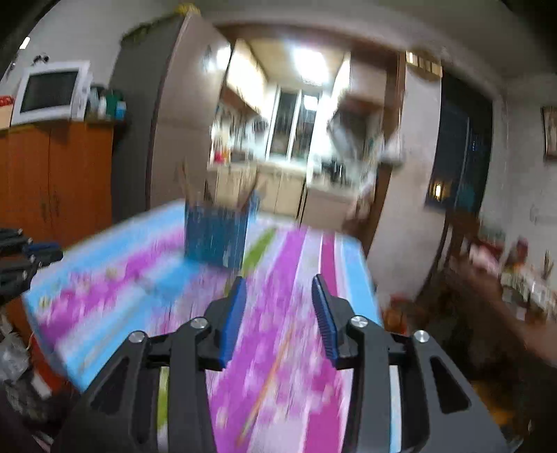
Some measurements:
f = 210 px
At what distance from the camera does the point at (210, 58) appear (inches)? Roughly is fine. About 38 inches
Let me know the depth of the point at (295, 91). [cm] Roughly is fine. About 320 centimetres
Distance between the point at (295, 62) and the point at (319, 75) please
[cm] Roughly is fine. About 48 centimetres
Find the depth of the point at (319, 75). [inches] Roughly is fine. About 98 inches
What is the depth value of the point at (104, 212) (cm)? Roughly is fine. About 87 centimetres
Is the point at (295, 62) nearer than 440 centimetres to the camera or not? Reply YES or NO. YES
